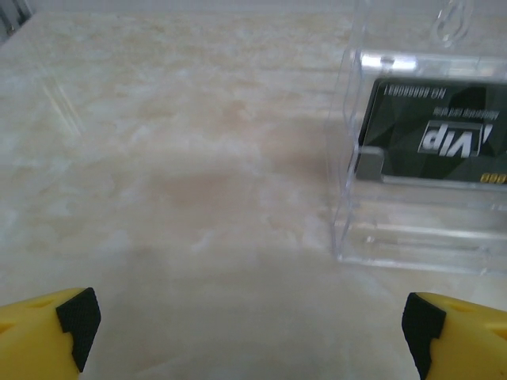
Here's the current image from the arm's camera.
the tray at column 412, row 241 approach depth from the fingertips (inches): 3
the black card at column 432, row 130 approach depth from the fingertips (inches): 3
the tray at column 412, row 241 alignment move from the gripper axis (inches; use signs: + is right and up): (4, -1)
